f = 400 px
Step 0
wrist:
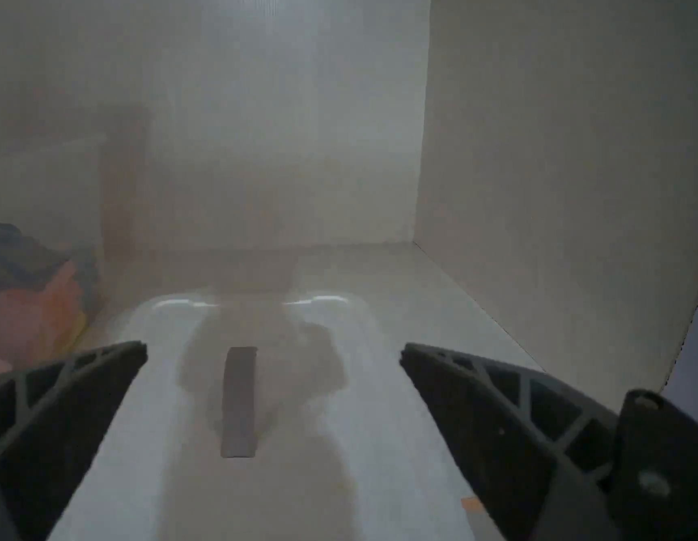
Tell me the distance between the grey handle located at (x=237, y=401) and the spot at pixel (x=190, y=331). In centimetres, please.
16.2

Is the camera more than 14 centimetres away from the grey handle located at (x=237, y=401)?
yes

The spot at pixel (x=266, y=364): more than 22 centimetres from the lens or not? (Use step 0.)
yes

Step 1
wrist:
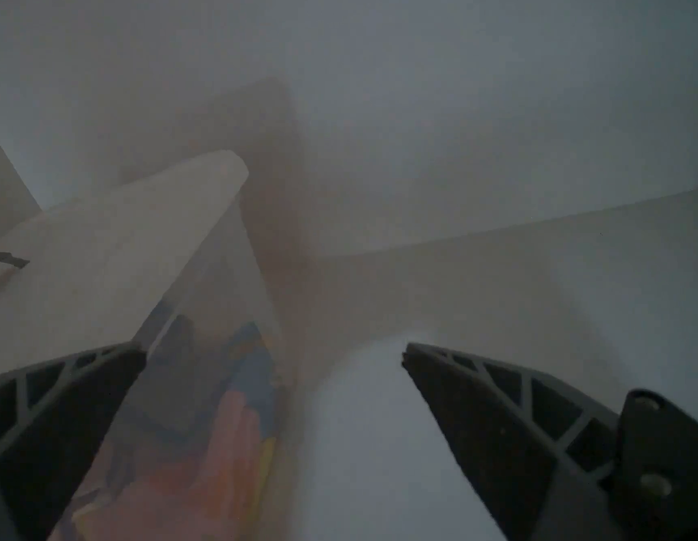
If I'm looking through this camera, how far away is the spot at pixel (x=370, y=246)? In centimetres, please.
56.3

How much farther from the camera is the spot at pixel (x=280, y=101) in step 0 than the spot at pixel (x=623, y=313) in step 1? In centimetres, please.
25.6

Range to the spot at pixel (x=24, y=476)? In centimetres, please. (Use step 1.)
5.6

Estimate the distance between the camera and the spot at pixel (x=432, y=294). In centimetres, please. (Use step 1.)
46.5

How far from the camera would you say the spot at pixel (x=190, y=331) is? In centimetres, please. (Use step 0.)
43.1

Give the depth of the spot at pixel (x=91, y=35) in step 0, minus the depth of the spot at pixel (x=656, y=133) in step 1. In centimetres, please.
7.5

